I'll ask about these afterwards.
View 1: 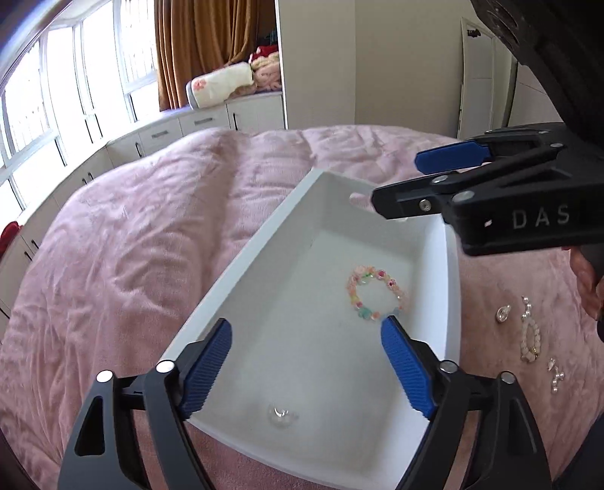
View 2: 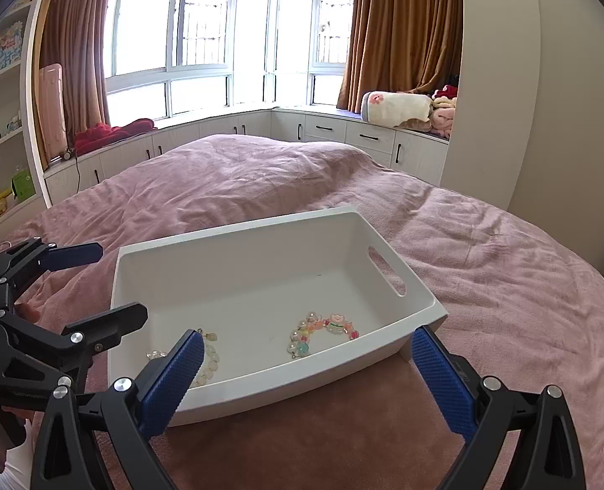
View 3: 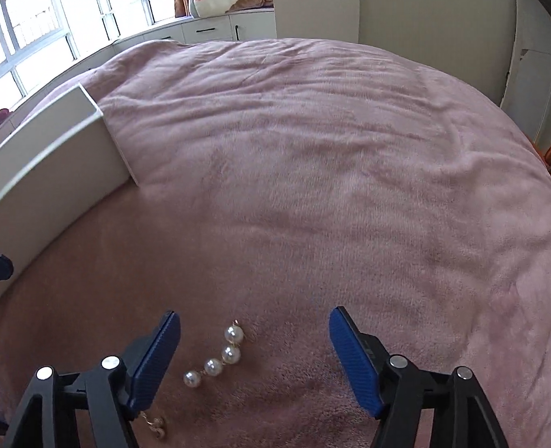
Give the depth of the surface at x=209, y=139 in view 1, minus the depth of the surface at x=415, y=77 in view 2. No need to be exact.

-41 inches

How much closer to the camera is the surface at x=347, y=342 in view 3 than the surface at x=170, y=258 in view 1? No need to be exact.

7 inches

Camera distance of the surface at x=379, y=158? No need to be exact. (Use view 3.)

9 inches

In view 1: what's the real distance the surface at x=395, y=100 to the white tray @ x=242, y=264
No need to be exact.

58 inches

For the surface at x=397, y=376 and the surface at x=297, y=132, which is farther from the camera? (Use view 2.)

the surface at x=297, y=132

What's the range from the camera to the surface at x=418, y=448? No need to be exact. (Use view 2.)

7 inches

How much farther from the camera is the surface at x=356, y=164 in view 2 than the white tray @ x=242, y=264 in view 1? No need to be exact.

21 inches

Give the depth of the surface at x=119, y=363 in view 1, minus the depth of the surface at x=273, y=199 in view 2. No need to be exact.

-12 inches

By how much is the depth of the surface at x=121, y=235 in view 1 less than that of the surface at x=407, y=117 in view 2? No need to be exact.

38 inches

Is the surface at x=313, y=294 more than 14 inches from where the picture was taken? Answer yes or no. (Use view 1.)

no

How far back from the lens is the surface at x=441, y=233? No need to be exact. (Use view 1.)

9 inches

